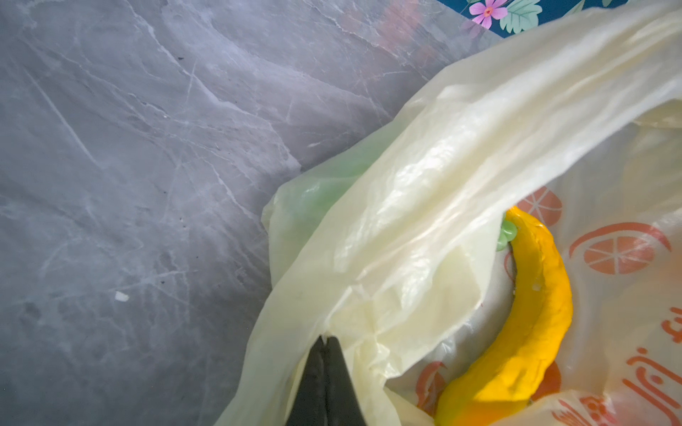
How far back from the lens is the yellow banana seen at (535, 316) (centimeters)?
16.5 cm
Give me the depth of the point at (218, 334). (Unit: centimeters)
12.0 cm
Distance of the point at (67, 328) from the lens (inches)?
4.0 in
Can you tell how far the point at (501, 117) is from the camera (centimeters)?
6.7 cm
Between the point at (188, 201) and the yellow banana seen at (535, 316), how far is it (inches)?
9.3 in
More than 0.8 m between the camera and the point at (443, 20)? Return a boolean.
false
